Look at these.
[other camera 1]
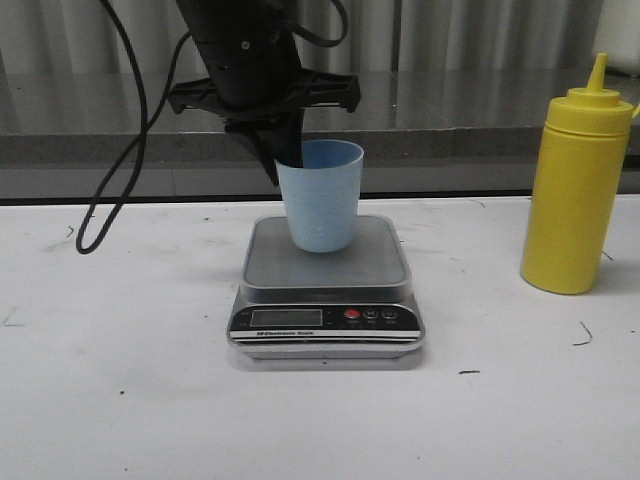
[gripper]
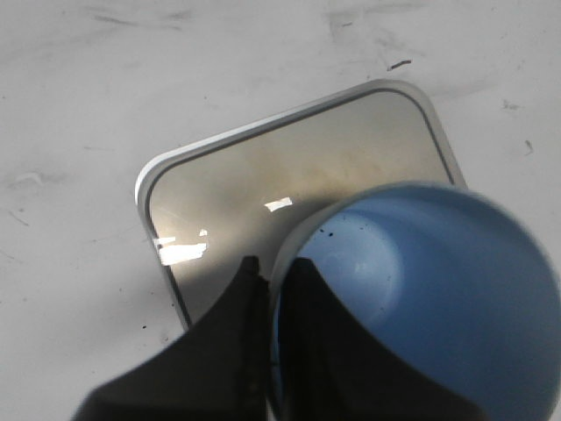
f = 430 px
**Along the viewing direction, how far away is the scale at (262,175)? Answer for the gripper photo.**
It's roughly 18.8 cm from the lens.

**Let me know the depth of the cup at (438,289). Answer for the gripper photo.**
17.2 cm, roughly.

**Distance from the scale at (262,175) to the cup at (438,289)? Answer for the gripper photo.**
Best guess: 8.6 cm.

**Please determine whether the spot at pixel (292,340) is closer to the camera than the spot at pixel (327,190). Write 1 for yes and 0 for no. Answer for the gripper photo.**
1

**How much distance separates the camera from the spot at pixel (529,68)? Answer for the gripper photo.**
Depth: 25.2 cm.

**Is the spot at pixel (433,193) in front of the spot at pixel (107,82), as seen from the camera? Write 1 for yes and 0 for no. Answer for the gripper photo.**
1

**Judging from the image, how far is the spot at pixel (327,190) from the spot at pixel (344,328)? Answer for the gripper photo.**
Estimated: 11.0 cm.

